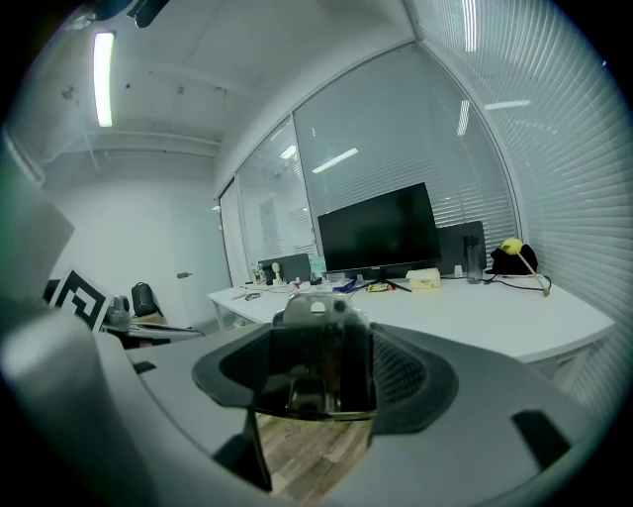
Estimate the distance from the camera to the point at (253,179). Answer in m. A rough figure will do.
1.7m
Is the point at (217,166) nearer the camera than the point at (301,217), or is it the reverse?
The point at (301,217)
Estimate the distance from the camera to the point at (426,234). Answer in m. A rough figure will do.
0.6m
0.6m — is the point at (390,174) closer than that to the camera?
No
i need the depth for the point at (316,117)
Answer in m. A rough figure will do.
1.0m
Depth of the point at (285,168) from the viewer, in m? A rough figure will do.
1.3m
How far is the point at (301,217) away from the point at (285,168), in m? A rough figure will do.
0.5m
